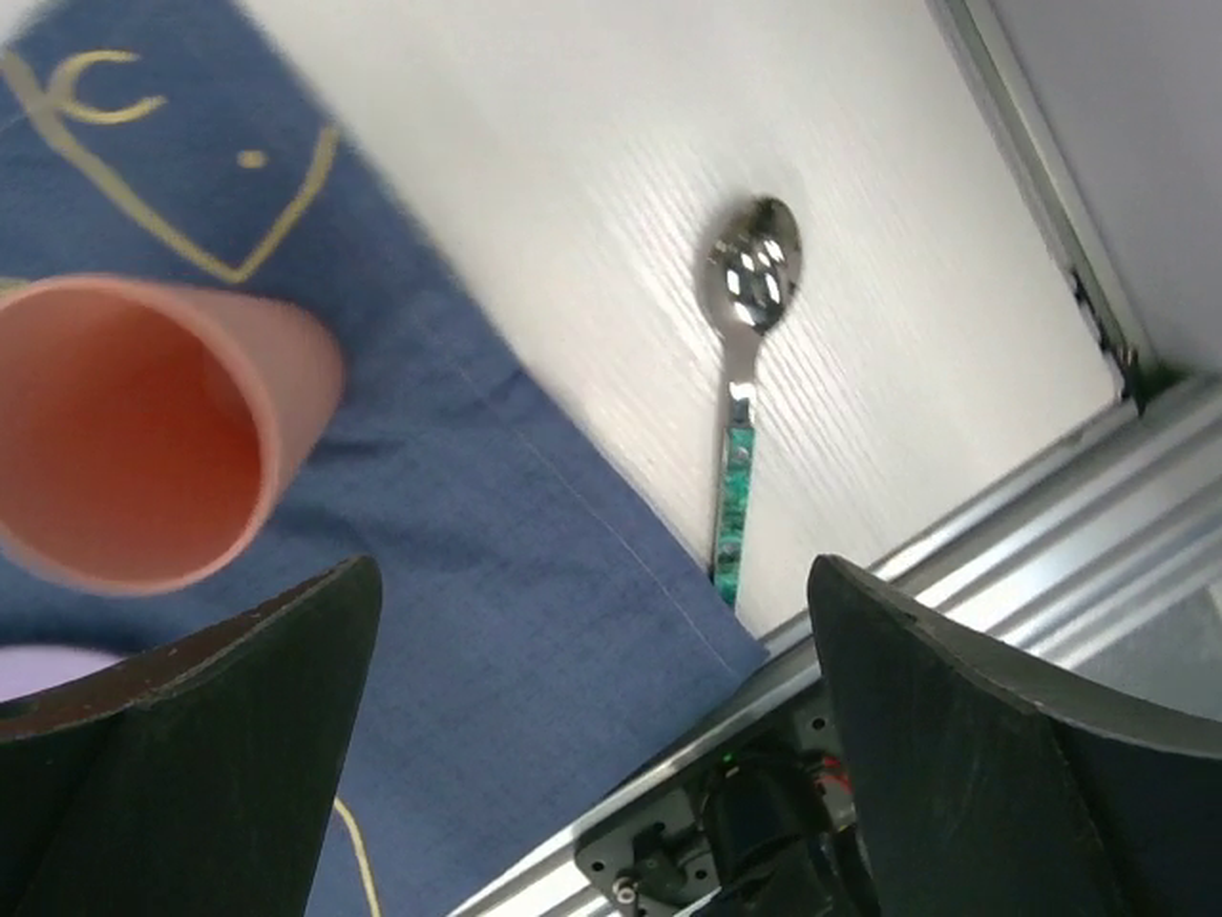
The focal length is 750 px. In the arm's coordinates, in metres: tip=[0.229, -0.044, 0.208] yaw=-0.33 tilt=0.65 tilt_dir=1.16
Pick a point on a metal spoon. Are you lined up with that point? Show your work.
Metal spoon: pixel (753, 266)
Going straight down, the gripper lands at: (571, 413)
Offset right in the picture: about 0.072 m
Offset up in the picture: about 0.064 m
Picture right, in the arm's axes = (cos(yaw), sin(yaw)) = (cos(-0.33), sin(-0.33)) = (0.946, -0.324)
Picture up, in the arm's axes = (-sin(yaw), cos(yaw)) = (0.324, 0.946)
Move = offset right * picture right + offset up * picture up = 0.072 * (0.946, -0.324) + 0.064 * (0.324, 0.946) = (0.089, 0.037) m
Target = tip + move = (0.229, -0.044) + (0.089, 0.037) = (0.318, -0.007) m
Distance to move = sqrt(0.089^2 + 0.037^2) = 0.096 m
Lined up (within 0.02 m)? 0.096 >= 0.02, so no
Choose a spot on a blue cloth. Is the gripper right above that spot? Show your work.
Blue cloth: pixel (554, 640)
Going straight down, the gripper lands at: (571, 413)
Offset right in the picture: about -0.008 m
Offset up in the picture: about -0.112 m
Picture right, in the arm's axes = (cos(yaw), sin(yaw)) = (cos(-0.33), sin(-0.33)) = (0.946, -0.324)
Picture up, in the arm's axes = (-sin(yaw), cos(yaw)) = (0.324, 0.946)
Move = offset right * picture right + offset up * picture up = -0.008 * (0.946, -0.324) + (-0.112) * (0.324, 0.946) = (-0.044, -0.103) m
Target = tip + move = (0.229, -0.044) + (-0.044, -0.103) = (0.185, -0.147) m
Distance to move = sqrt((-0.044)^2 + (-0.103)^2) = 0.112 m
Lined up (within 0.02 m)? 0.112 >= 0.02, so no
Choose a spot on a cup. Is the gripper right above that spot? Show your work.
Cup: pixel (163, 405)
Going straight down, the gripper lands at: (571, 413)
Offset right in the picture: about -0.157 m
Offset up in the picture: about 0.010 m
Picture right, in the arm's axes = (cos(yaw), sin(yaw)) = (cos(-0.33), sin(-0.33)) = (0.946, -0.324)
Picture up, in the arm's axes = (-sin(yaw), cos(yaw)) = (0.324, 0.946)
Move = offset right * picture right + offset up * picture up = -0.157 * (0.946, -0.324) + 0.010 * (0.324, 0.946) = (-0.145, 0.060) m
Target = tip + move = (0.229, -0.044) + (-0.145, 0.060) = (0.084, 0.016) m
Distance to move = sqrt((-0.145)^2 + 0.060^2) = 0.157 m
Lined up (within 0.02 m)? 0.157 >= 0.02, so no
